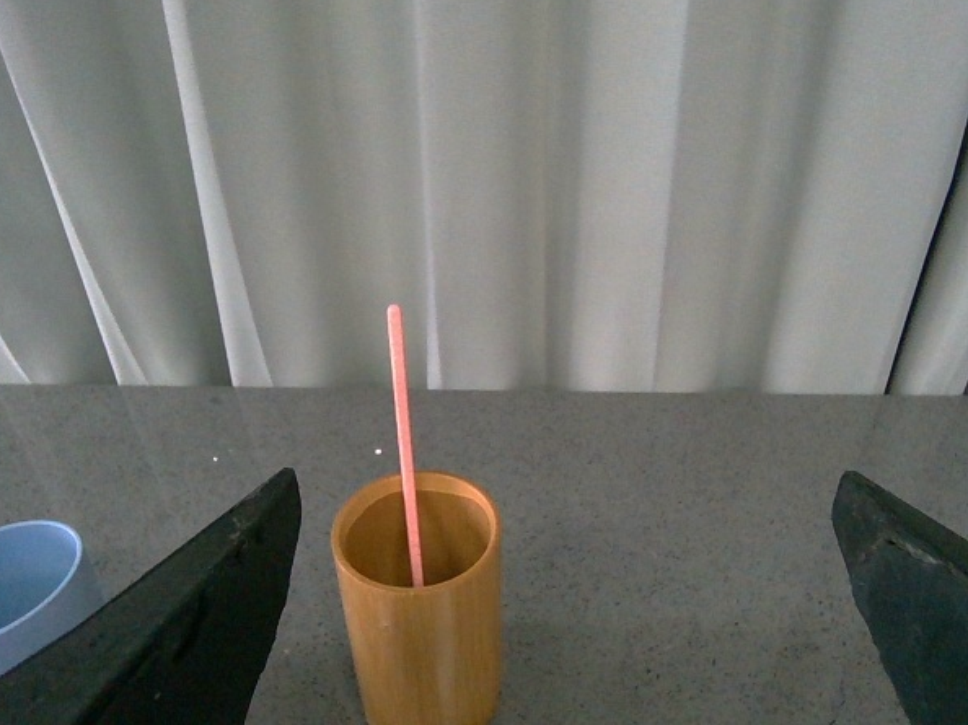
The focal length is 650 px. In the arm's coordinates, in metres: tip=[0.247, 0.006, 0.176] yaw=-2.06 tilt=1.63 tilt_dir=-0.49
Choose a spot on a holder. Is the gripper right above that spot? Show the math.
Holder: at (418, 598)
Where the gripper would land: below the picture
Offset right in the picture ≈ -0.049 m
Offset up in the picture ≈ 0.121 m
Picture right, in the arm's axes = (cos(yaw), sin(yaw)) = (cos(-2.06), sin(-2.06)) = (-0.470, -0.883)
Picture up, in the arm's axes = (-sin(yaw), cos(yaw)) = (0.883, -0.470)
Move = offset right × picture right + offset up × picture up = -0.049 × (-0.470, -0.883) + 0.121 × (0.883, -0.470) = (0.130, -0.014) m
New position = tip + move = (0.247, 0.006) + (0.130, -0.014) = (0.377, -0.008) m
Length of the move = √(0.130² + (-0.014)²) = 0.131 m
Lined up (within 0.02 m)? 0.131 ≥ 0.02, so no
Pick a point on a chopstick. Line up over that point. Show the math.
Chopstick: at (403, 430)
Where the gripper would land: below the picture
Offset right in the picture ≈ -0.062 m
Offset up in the picture ≈ 0.198 m
Picture right, in the arm's axes = (cos(yaw), sin(yaw)) = (cos(-2.06), sin(-2.06)) = (-0.470, -0.883)
Picture up, in the arm's axes = (-sin(yaw), cos(yaw)) = (0.883, -0.470)
Move = offset right × picture right + offset up × picture up = -0.062 × (-0.470, -0.883) + 0.198 × (0.883, -0.470) = (0.204, -0.038) m
New position = tip + move = (0.247, 0.006) + (0.204, -0.038) = (0.451, -0.032) m
Length of the move = √(0.204² + (-0.038)²) = 0.208 m
Already lined up (within 0.02 m)? 0.208 ≥ 0.02, so no
